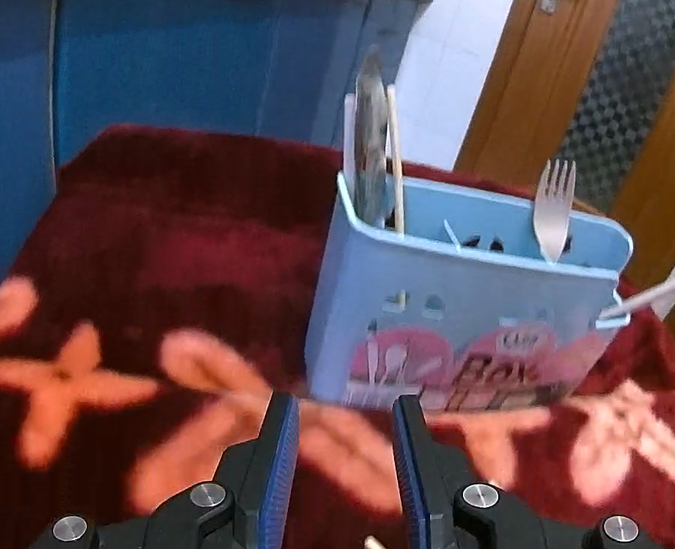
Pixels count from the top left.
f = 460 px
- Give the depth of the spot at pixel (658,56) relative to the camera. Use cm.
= 105.1
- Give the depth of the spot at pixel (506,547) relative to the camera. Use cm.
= 6.2
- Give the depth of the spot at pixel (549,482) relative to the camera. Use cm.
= 22.6
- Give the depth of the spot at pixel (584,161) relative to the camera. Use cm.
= 133.6
